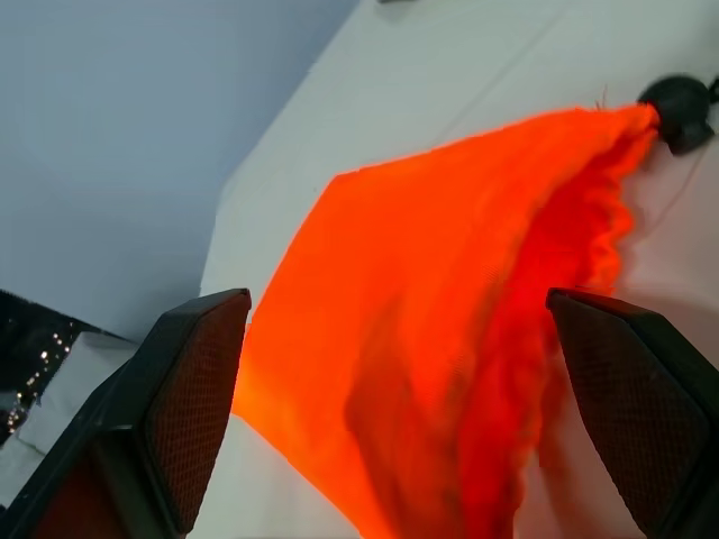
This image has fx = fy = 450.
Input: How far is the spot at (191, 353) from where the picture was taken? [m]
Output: About 0.070m
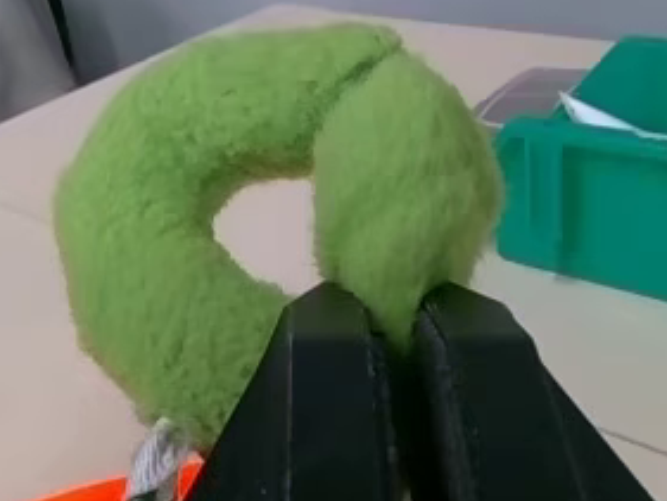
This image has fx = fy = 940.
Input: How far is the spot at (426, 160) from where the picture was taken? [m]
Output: About 0.094m
